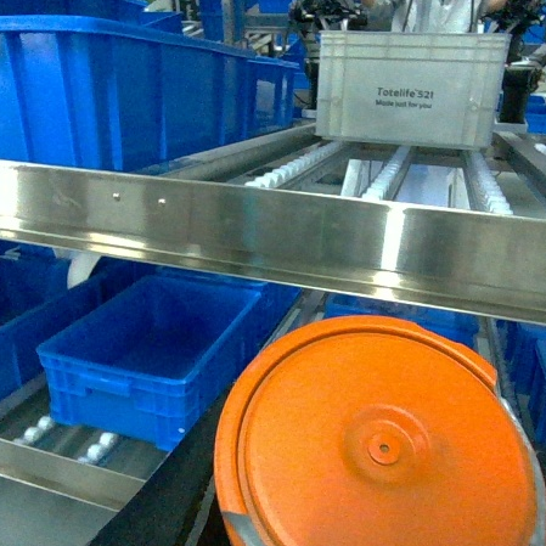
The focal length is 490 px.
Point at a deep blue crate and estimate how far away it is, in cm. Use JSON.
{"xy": [158, 387], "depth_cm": 86.2}
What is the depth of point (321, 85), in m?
1.08
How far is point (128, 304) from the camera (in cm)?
121.6
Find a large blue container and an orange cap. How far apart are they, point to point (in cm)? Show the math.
Large blue container: at (69, 90), depth ~ 52.9 cm
Orange cap: at (370, 445), depth ~ 6.6 cm
Offset in the image plane ~ 34.2 cm
Depth offset = 52.9 - 6.6 = 46.3 cm
Distance = sqrt(offset in the image plane**2 + depth offset**2) = sqrt(34.2**2 + 46.3**2) = 57.6 cm
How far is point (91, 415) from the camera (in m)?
0.96
